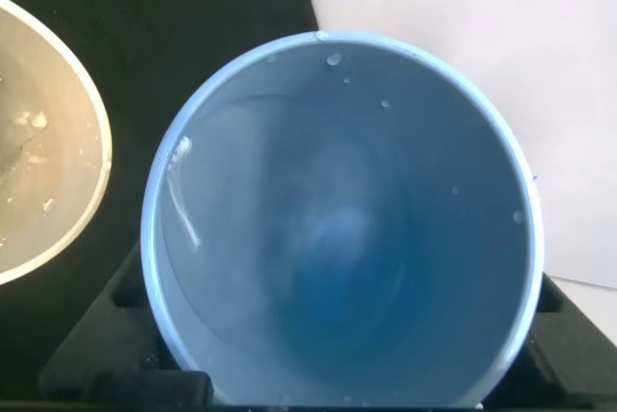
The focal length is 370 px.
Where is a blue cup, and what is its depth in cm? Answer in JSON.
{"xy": [344, 236], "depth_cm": 12.4}
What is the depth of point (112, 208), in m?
0.218
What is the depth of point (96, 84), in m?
0.205
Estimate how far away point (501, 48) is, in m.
0.310
